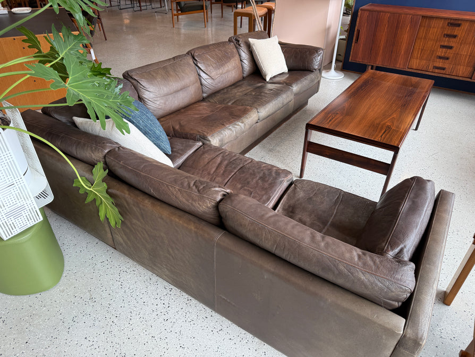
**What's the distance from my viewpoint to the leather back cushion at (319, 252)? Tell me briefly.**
1.4 m, roughly.

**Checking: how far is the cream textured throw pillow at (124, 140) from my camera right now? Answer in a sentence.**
The cream textured throw pillow at (124, 140) sits about 2.0 m away.

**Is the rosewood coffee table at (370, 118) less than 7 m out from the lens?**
Yes

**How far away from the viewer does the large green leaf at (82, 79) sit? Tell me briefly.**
Looks like 1.5 m.

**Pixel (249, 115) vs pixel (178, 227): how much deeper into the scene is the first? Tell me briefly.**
Estimated 1.1 m.

